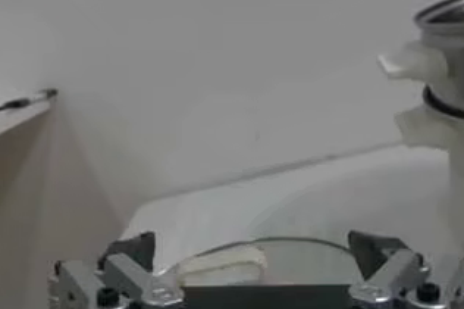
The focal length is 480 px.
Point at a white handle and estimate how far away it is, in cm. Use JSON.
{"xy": [417, 62], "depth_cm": 38.2}
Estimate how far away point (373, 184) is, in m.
0.644
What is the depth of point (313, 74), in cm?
74.1
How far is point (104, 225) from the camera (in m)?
0.846
